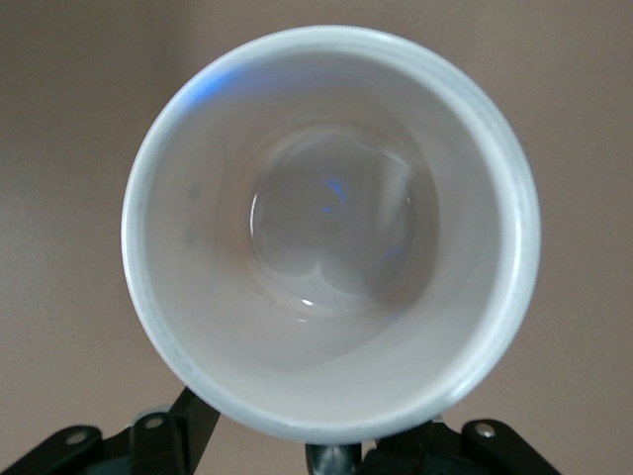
Q: Looking at the image, how far left or right of the fingertips is the white mug? Reply in plain English.
A: 0.016 m right or so.
Q: Ignoring left-right and up-down, how far ahead of the fingers along the gripper's pointing direction is the white mug? Reply in plain English.
A: About 0.016 m along the axis.
